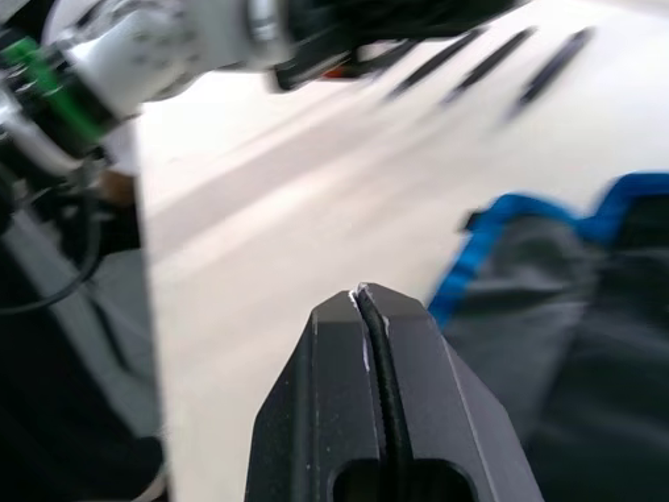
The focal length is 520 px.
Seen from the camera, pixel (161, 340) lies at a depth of 11.2 inches.
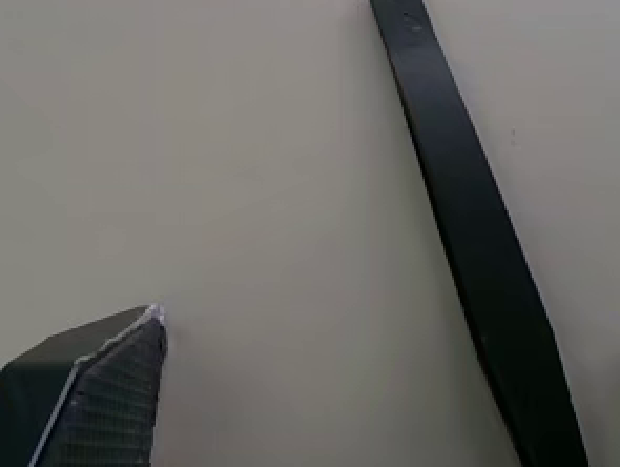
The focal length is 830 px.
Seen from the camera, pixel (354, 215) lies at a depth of 4.6 inches.
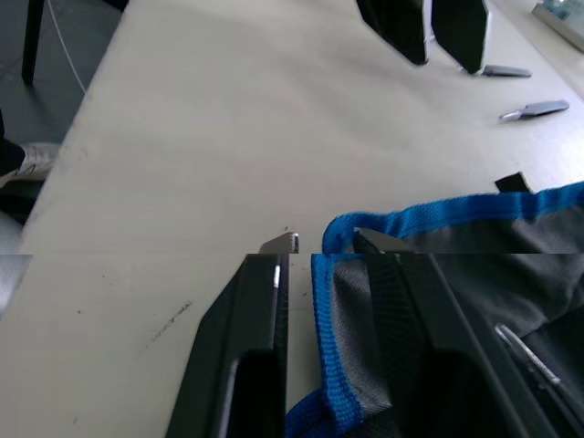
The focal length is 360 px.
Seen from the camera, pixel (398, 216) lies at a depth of 5.8 inches.
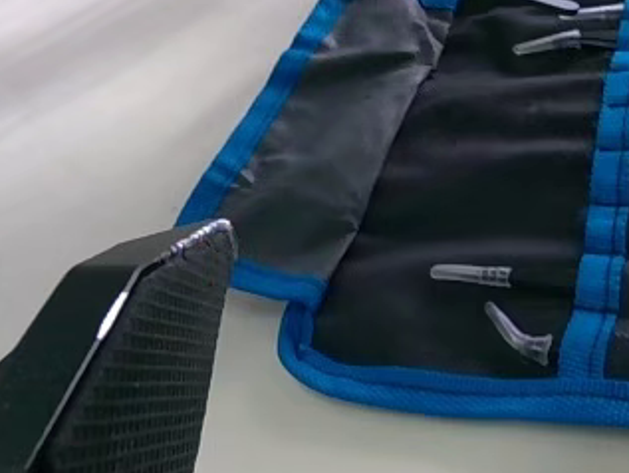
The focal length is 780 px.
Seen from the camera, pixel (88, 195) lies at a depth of 12.6 inches.
